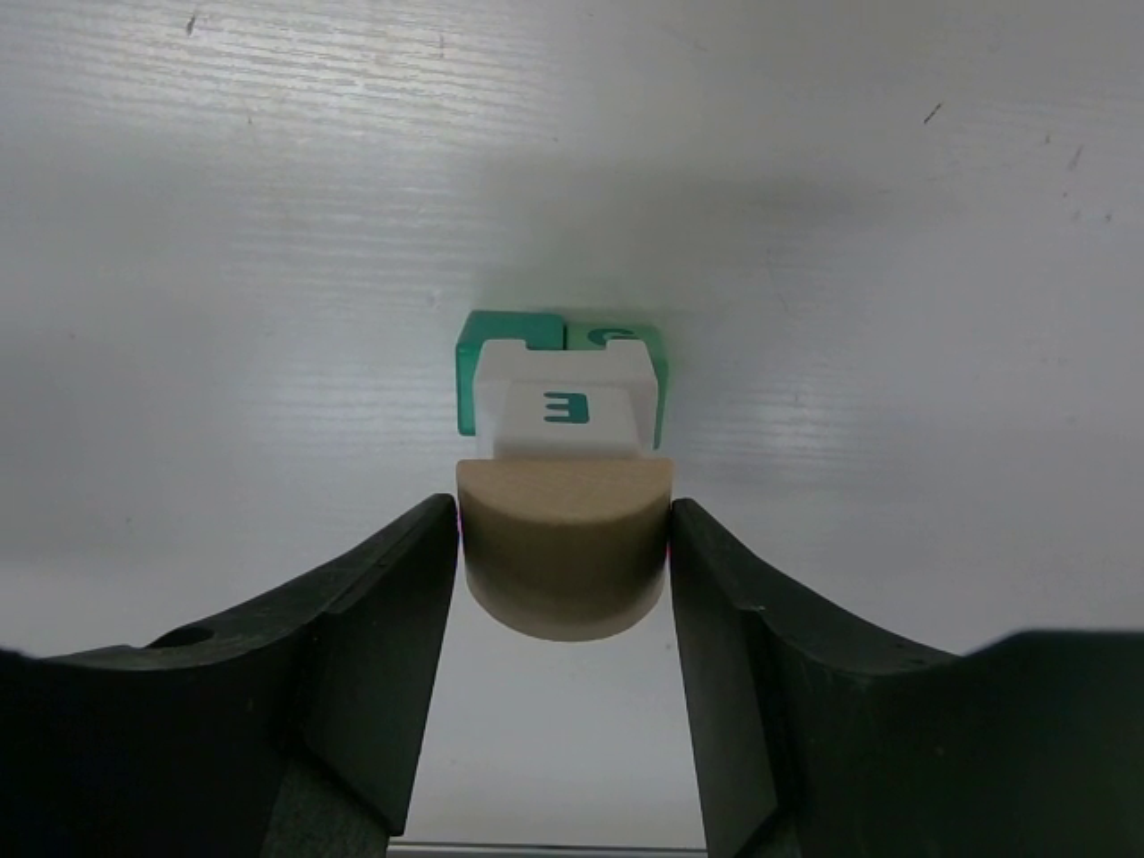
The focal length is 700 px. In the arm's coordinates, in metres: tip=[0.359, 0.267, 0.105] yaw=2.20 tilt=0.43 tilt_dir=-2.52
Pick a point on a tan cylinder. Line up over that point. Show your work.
Tan cylinder: at (565, 535)
Going straight down, the gripper lands at: (560, 513)
Offset right in the picture ~ 0.001 m
Offset up in the picture ~ 0.007 m (measured parallel to the ground, though from here the point appears below the landing spot)
Picture right, in the arm's axes = (cos(yaw), sin(yaw)) = (cos(2.20), sin(2.20)) = (-0.589, 0.808)
Picture up, in the arm's axes = (-sin(yaw), cos(yaw)) = (-0.808, -0.589)
Move = offset right * picture right + offset up * picture up = 0.001 * (-0.589, 0.808) + 0.007 * (-0.808, -0.589) = (-0.006, -0.003) m
New position = tip + move = (0.359, 0.267) + (-0.006, -0.003) = (0.353, 0.264) m
Distance to move = sqrt((-0.006)**2 + (-0.003)**2) = 0.007 m
Already lined up (within 0.02 m)? 0.007 < 0.02, so yes
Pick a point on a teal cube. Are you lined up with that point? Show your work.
Teal cube: at (542, 329)
Going straight down, the gripper lands at: (560, 513)
Offset right in the picture ~ -0.009 m
Offset up in the picture ~ 0.016 m
Picture right, in the arm's axes = (cos(yaw), sin(yaw)) = (cos(2.20), sin(2.20)) = (-0.589, 0.808)
Picture up, in the arm's axes = (-sin(yaw), cos(yaw)) = (-0.808, -0.589)
Move = offset right * picture right + offset up * picture up = -0.009 * (-0.589, 0.808) + 0.016 * (-0.808, -0.589) = (-0.008, -0.017) m
New position = tip + move = (0.359, 0.267) + (-0.008, -0.017) = (0.351, 0.250) m
Distance to move = sqrt((-0.008)**2 + (-0.017)**2) = 0.019 m
Lined up (within 0.02 m)? 0.019 < 0.02, so yes
